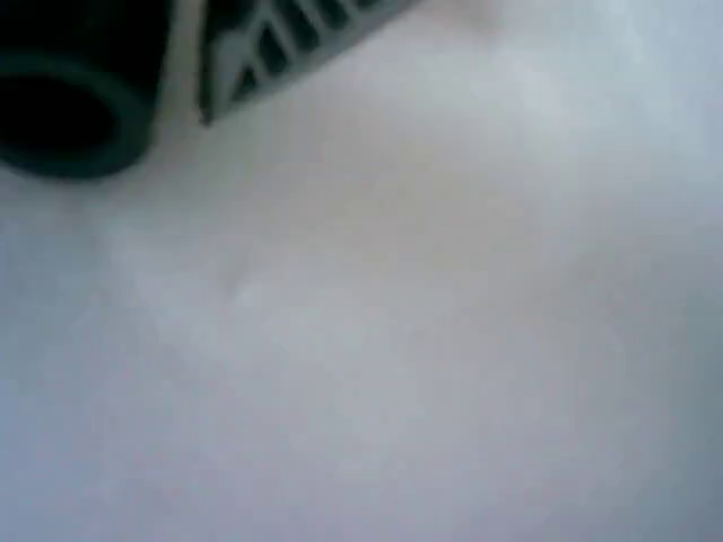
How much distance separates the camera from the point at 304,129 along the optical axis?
126 millimetres

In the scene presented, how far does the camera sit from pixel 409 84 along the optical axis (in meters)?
0.12

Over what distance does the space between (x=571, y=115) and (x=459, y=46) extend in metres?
0.03

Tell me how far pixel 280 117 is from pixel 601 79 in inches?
2.95

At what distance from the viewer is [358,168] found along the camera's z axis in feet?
0.43

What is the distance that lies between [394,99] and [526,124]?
32mm

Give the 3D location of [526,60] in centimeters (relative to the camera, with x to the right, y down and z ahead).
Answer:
(3.9, -4.6, 11.6)

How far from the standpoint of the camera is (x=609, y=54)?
11.5 cm

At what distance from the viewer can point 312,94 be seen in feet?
0.40

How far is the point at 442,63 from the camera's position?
4.61 inches

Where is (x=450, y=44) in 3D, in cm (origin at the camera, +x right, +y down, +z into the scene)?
(2.1, -4.9, 11.5)

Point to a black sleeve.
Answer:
[68, 102]

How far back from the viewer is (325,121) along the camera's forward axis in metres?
0.12

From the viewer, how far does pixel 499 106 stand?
0.12m
